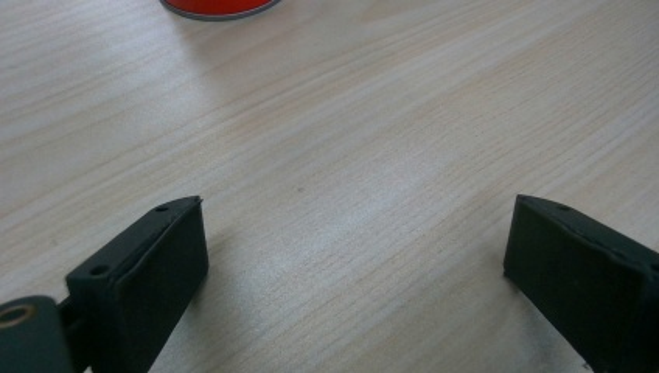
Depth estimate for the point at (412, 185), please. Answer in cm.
about 11.6cm

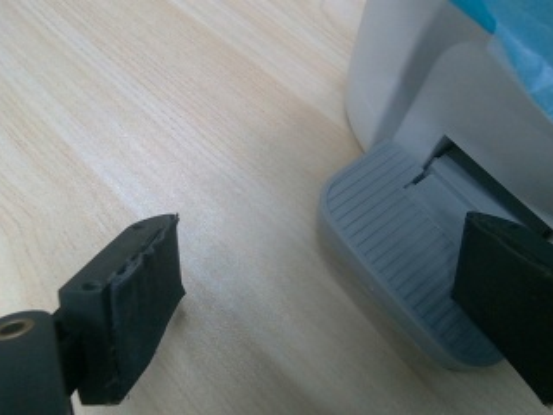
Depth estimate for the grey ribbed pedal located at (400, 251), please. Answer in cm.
about 9.5cm

